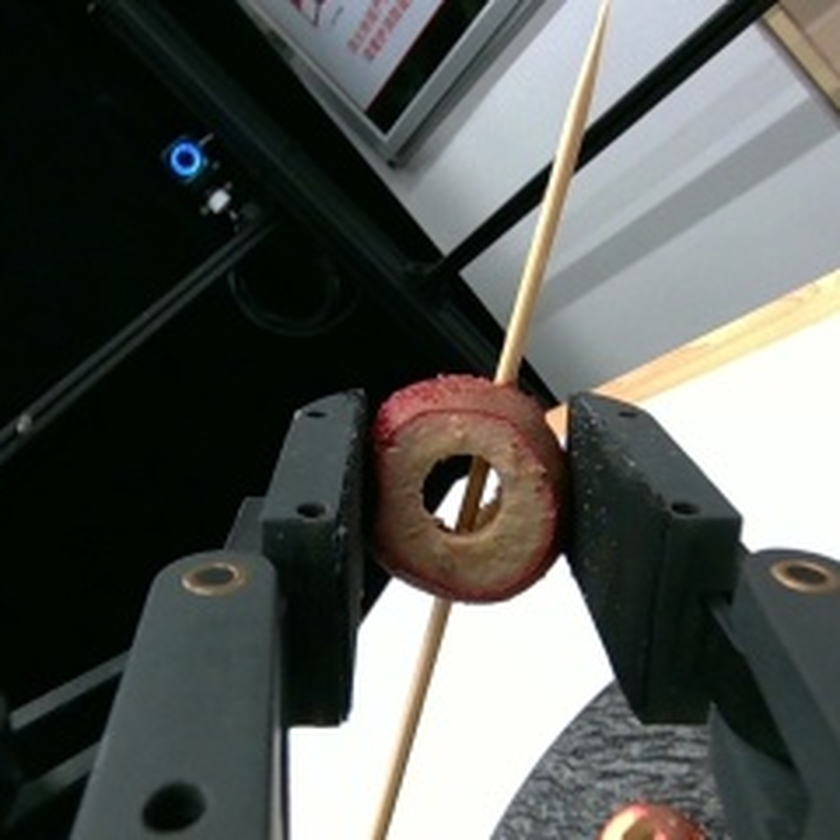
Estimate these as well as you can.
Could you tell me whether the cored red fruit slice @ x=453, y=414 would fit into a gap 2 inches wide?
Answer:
yes
